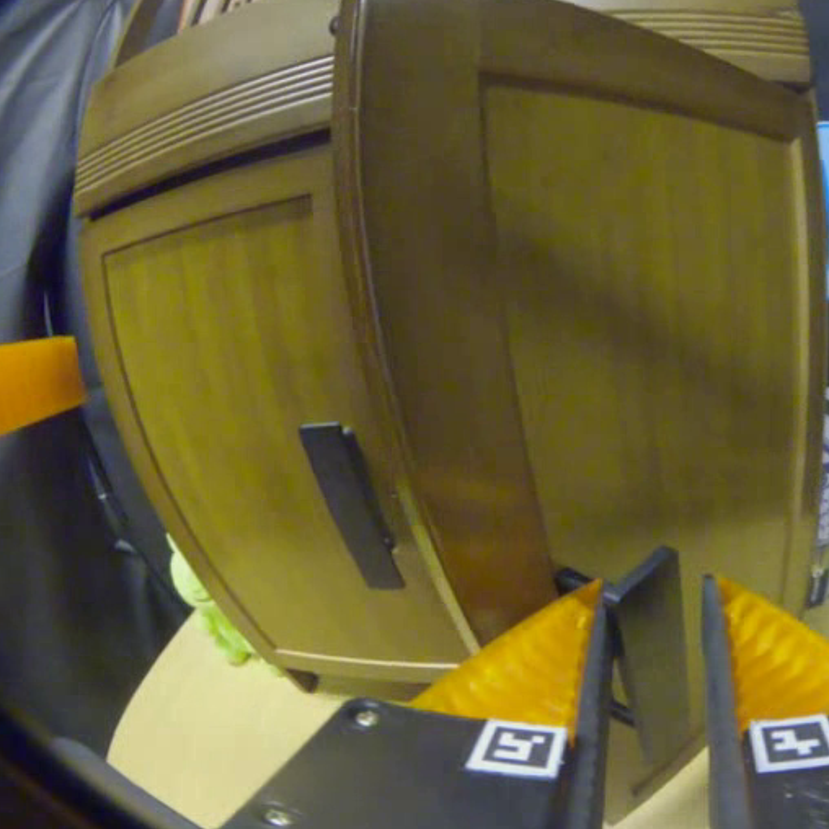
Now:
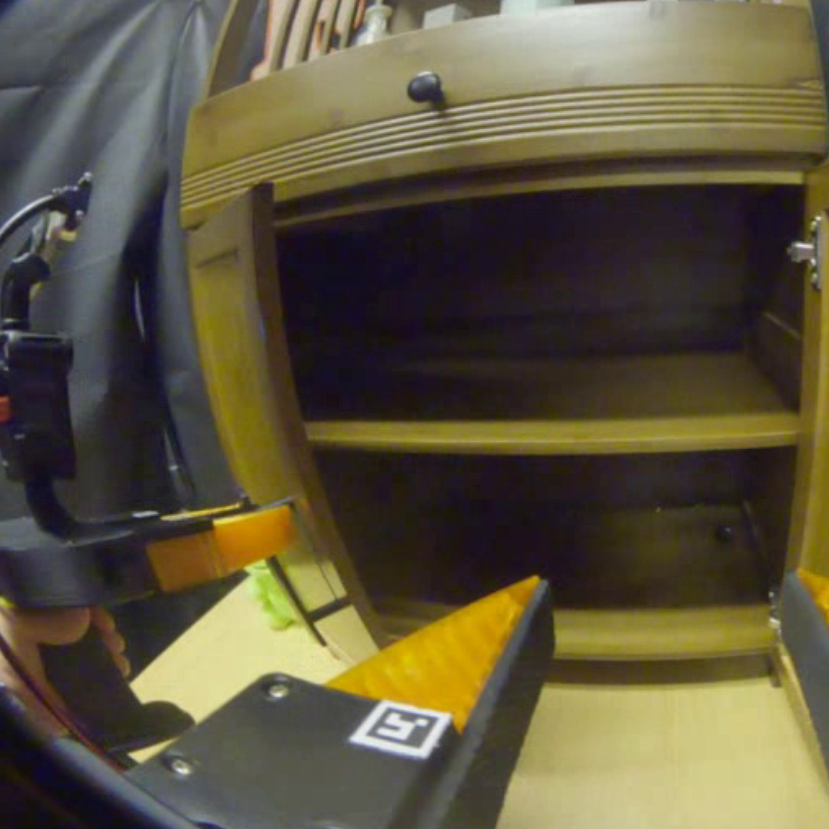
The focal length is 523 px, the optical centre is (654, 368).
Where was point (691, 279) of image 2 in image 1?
hidden
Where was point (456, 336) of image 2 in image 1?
hidden
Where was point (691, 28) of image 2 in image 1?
out of view
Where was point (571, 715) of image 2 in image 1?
hidden
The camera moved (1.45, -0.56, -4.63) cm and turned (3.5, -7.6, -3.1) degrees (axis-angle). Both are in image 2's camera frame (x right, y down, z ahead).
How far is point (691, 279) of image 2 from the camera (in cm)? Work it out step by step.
Same point in image 1: hidden, so can't triangulate
Estimated depth ≈ 60.1 cm
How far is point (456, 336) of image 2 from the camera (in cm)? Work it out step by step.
Same point in image 1: hidden, so can't triangulate
Estimated depth ≈ 61.9 cm
